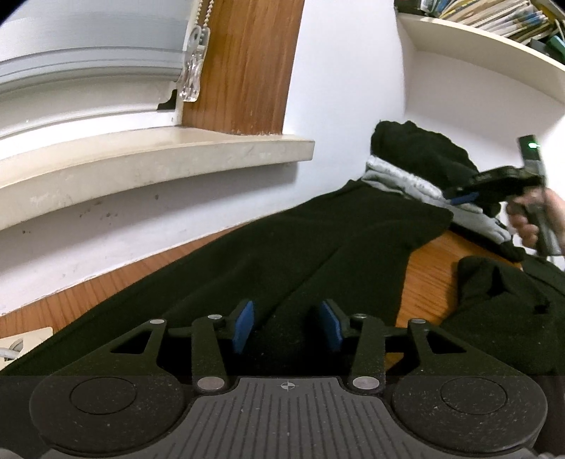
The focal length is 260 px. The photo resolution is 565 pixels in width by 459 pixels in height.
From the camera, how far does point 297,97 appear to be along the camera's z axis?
32.8 cm

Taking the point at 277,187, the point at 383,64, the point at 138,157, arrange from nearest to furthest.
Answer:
the point at 138,157
the point at 277,187
the point at 383,64

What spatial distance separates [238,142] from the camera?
0.747ft

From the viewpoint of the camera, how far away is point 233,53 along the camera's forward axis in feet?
0.711

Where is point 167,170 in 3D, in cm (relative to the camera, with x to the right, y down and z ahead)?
(-9.2, -5.3, 18.2)

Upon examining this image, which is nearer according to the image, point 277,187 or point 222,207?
point 222,207

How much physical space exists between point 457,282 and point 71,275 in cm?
41.8

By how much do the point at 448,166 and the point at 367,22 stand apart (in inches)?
13.61

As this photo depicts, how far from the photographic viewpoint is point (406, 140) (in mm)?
527

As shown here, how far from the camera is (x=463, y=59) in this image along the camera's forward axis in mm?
509

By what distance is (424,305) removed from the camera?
24.1 centimetres

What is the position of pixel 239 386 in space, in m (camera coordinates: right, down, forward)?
(-0.013, 0.038, 0.060)

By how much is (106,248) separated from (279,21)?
28.7 centimetres

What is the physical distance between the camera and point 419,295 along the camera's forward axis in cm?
25.4

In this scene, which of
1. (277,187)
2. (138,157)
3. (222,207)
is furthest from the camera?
(277,187)

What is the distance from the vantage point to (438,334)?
0.082 metres

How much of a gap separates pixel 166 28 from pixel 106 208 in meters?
0.208

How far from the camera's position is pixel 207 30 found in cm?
20.4

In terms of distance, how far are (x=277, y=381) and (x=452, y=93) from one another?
2.796 feet

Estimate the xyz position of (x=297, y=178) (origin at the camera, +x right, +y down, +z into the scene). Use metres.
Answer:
(0.012, -0.093, 0.392)

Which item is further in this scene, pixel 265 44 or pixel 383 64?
pixel 383 64

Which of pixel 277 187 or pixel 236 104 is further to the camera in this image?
pixel 277 187

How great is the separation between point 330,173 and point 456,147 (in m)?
0.433
